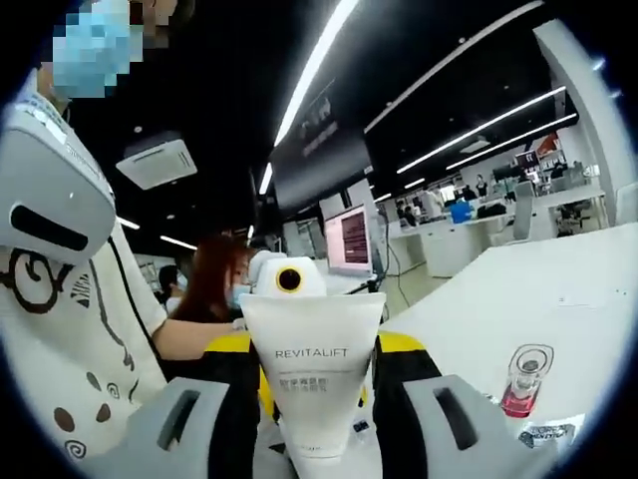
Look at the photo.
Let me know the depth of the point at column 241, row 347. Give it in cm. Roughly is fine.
Roughly 8 cm.
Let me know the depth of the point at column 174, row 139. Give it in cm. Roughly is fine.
Roughly 188 cm.
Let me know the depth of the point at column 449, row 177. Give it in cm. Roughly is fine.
Roughly 457 cm.
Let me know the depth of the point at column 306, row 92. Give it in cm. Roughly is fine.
Roughly 178 cm.
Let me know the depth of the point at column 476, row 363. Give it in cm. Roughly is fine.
Roughly 25 cm.
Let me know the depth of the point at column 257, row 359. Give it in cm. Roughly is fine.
Roughly 9 cm.
